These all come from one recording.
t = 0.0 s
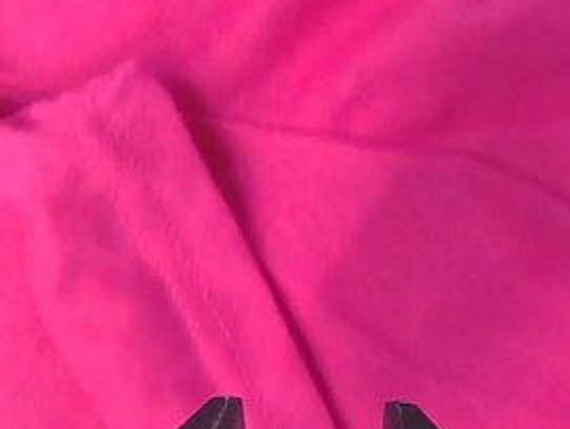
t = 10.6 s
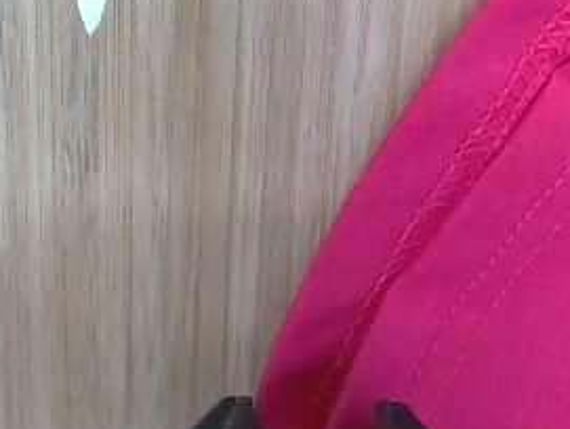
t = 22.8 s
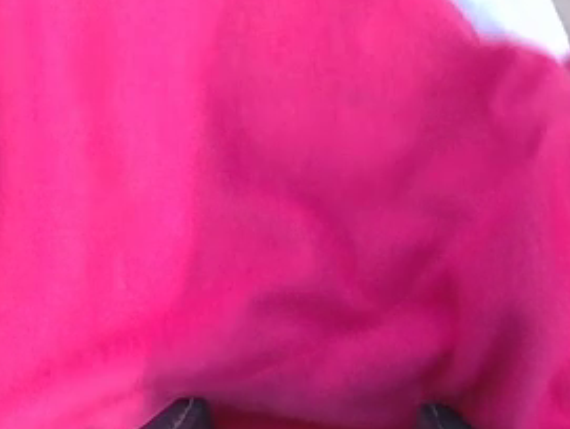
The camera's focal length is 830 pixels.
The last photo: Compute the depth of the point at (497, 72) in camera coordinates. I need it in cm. 14.7
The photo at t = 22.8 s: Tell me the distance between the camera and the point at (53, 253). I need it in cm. 15.6
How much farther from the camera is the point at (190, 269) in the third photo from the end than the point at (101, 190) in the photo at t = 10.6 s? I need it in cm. 6.3
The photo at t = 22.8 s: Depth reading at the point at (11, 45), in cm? 15.7
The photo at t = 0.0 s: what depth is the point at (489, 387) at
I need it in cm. 19.1
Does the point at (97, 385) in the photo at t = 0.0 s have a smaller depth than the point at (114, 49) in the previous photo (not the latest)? No.
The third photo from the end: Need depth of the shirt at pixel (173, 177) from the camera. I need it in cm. 19.9
